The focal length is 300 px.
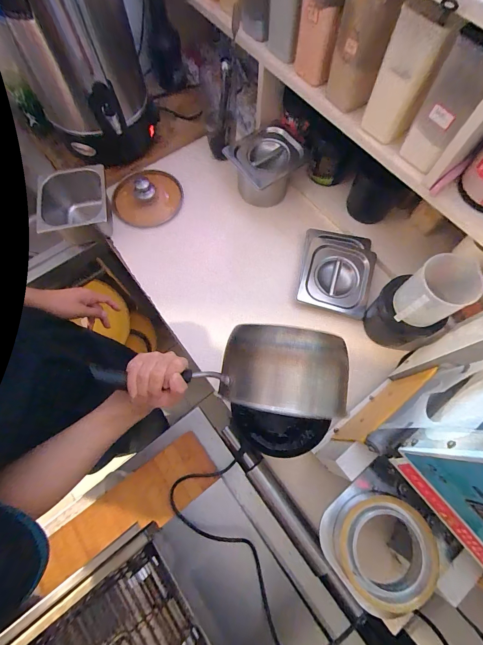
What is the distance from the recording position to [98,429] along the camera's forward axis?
0.418m

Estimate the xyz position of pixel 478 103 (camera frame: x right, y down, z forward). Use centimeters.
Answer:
(33.2, -30.6, 41.8)

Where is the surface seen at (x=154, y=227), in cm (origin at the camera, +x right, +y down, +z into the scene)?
(-23.8, -25.9, 81.9)

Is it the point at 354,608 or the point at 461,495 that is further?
the point at 354,608

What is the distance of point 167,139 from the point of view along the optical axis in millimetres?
908

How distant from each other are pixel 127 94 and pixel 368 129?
2.158 ft

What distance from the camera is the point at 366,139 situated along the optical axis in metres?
0.588

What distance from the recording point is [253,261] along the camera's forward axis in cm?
77.6

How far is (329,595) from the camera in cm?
52.9

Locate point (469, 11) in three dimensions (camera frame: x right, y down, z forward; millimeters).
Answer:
(275, -375, 360)

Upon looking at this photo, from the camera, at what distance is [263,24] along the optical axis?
25.89 inches

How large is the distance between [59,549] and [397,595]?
1.759 ft

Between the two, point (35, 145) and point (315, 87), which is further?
point (35, 145)

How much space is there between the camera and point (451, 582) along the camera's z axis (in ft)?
1.308

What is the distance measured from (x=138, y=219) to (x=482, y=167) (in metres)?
0.772

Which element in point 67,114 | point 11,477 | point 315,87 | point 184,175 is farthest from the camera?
point 184,175

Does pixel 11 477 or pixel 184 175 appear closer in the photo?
pixel 11 477

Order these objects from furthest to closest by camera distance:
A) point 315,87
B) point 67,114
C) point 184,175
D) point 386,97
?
point 184,175 → point 67,114 → point 315,87 → point 386,97

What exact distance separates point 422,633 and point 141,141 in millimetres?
1300

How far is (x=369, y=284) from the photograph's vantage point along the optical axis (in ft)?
2.435

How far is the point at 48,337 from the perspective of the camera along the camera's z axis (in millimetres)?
464

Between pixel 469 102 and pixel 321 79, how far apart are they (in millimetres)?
305

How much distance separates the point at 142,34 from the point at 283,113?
0.482 meters
